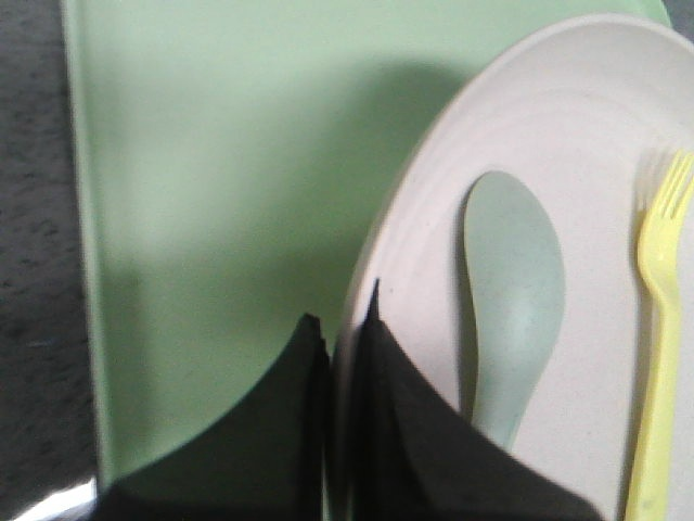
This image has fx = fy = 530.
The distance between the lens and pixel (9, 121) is 16.3 centimeters.
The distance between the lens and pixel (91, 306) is 16.3 centimeters.
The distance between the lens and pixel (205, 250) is 18.3 centimeters.
